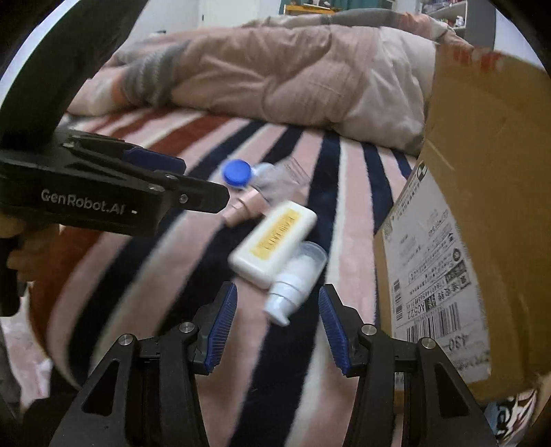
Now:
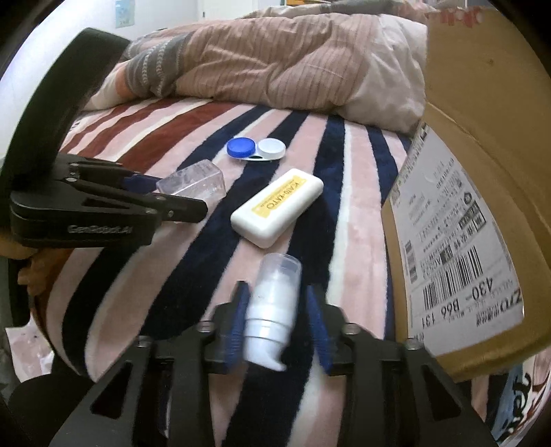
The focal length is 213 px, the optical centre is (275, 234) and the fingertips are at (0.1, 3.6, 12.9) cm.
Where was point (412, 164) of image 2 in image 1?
[406, 203]
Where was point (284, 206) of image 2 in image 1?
[280, 244]
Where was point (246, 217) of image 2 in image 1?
[244, 258]
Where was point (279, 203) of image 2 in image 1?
[275, 242]
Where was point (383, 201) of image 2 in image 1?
[376, 230]
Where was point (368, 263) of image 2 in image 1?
[358, 297]
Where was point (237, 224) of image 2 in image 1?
[235, 264]
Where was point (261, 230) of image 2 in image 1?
[259, 271]
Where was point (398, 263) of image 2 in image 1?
[387, 298]
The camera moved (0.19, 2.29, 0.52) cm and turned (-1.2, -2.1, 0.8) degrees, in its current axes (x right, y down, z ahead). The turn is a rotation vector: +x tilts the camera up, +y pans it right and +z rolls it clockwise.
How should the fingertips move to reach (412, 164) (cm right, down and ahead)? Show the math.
In image 1: (406, 203)
Lens distortion: too large to triangulate
Depth by eye ~ 11.9 cm
Right of the camera ~ 9.4 cm
Down from the camera ~ -4.9 cm
Offset = (right, down, depth) - fingertips = (9.4, -4.9, 11.9) - (0.1, 3.6, 12.9) = (9.3, -8.5, -1.0) cm
Is that point where the fingertips would close? no
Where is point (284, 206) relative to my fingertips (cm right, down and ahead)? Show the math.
In image 1: (280, 244)
Lens distortion: small
With the camera's turn undone = (280, 244) rotated by (1.2, 2.1, -0.8) degrees = (288, 239)
Shift in y = 239 - 206 = 33 px
Pixels from centre = 239 - 234 = 5 px
Depth = (focal length * move down - pixels from centre * move ahead) / shift = (213 * 2.29 - 5 * 0.52) / 33 = (487.77 - 2.6) / 33 = 485.17 / 33 = 14.7 cm
Right of the camera = (x - centre x) * depth / focal length = (284 - 275) * 14.7 / 213 = 0.6 cm
Down from the camera = (y - centre y) * depth / focal length = (206 - 234) * 14.7 / 213 = -1.9 cm
Offset = (right, down, depth) - fingertips = (0.6, -1.9, 14.7) - (0.1, 3.6, 12.9) = (0.5, -5.5, 1.8) cm
Is that point where the fingertips would close? no
